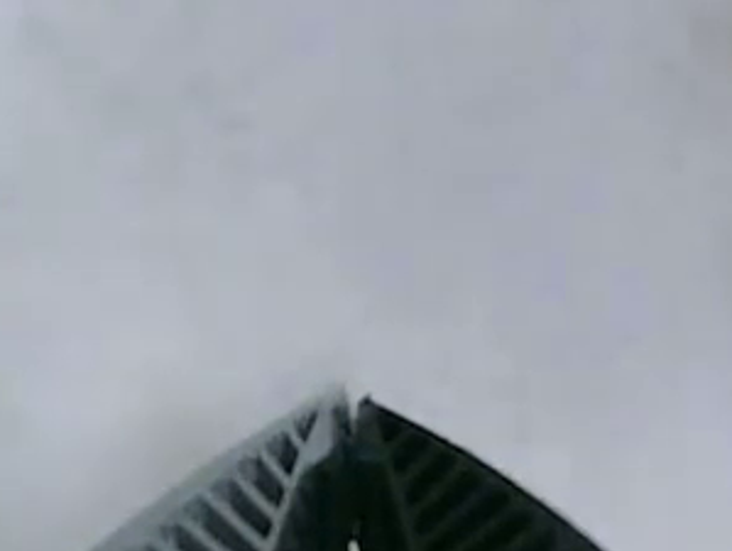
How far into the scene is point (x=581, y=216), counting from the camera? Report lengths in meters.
About 0.156 m
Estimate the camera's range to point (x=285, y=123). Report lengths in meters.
About 0.173 m
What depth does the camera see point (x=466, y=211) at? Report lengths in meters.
About 0.161 m
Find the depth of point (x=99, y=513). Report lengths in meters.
About 0.166 m
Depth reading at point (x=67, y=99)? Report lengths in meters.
About 0.187 m
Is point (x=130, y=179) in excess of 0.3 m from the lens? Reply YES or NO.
NO
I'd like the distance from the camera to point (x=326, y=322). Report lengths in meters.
About 0.164 m
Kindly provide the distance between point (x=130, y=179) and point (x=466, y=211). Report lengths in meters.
About 0.056 m
